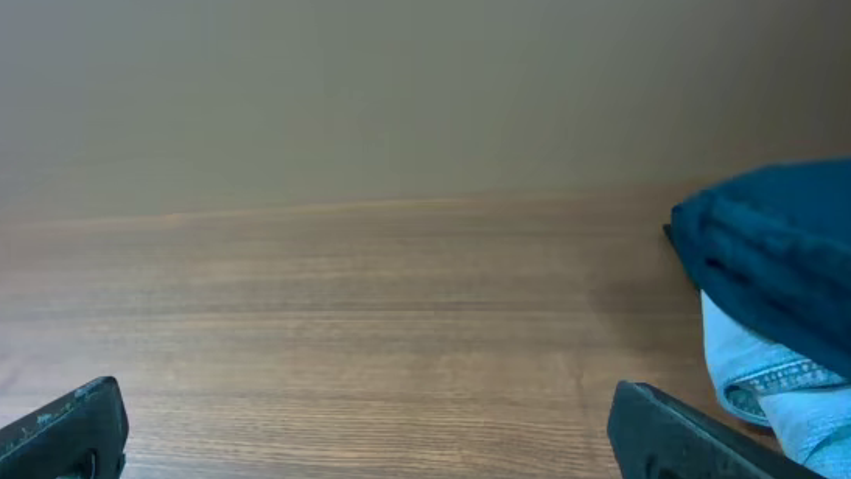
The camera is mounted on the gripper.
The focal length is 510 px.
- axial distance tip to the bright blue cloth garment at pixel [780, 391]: 127 millimeters
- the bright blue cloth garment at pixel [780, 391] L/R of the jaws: Right
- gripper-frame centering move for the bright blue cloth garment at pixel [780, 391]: Right by 206 millimeters, then down by 116 millimeters
